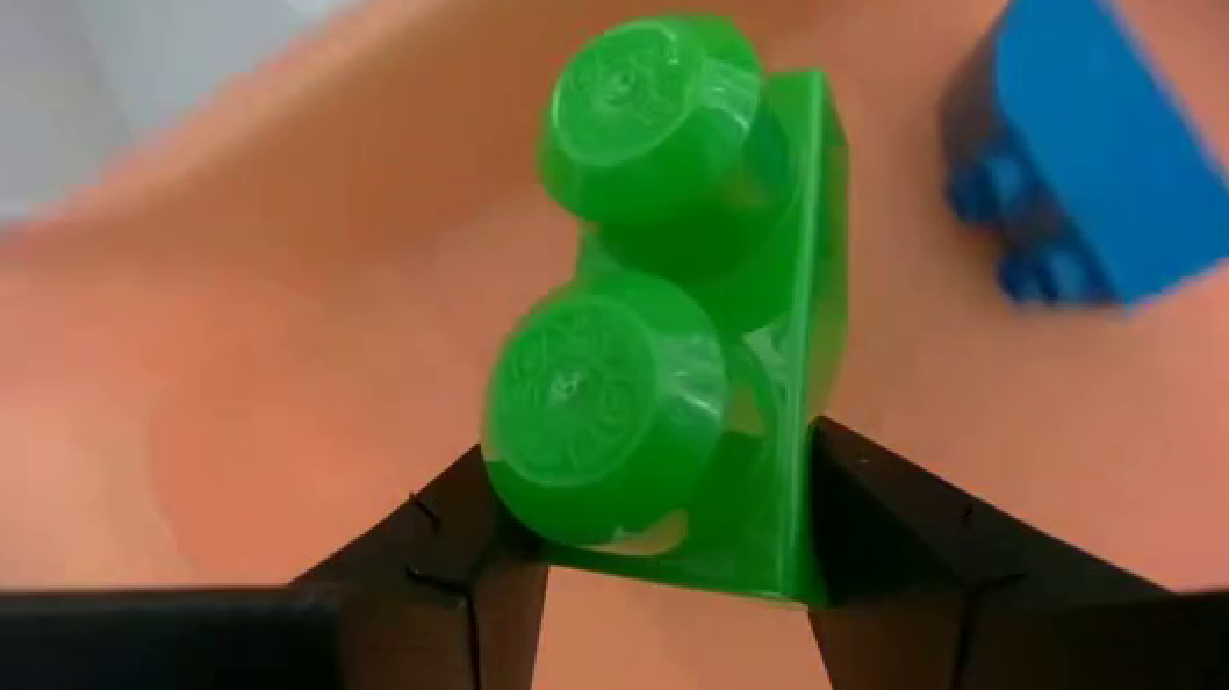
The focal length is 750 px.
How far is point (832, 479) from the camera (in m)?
0.083
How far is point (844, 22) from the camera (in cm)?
14.1
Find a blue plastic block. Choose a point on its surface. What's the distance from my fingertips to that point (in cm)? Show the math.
Where the fingertips would meet: at (661, 436), depth ~ 10.9 cm
Blue plastic block: at (1088, 175), depth ~ 10.3 cm
Forward = object depth - fingertip depth = 10.3 - 10.9 = -0.6 cm
Right of the fingertips ~ 5.9 cm
Down from the fingertips ~ -3.7 cm
Distance = sqrt(forward**2 + right**2 + down**2) = sqrt((-0.6)**2 + 5.9**2 + (-3.7)**2) = 7.0 cm
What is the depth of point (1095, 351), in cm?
13.1
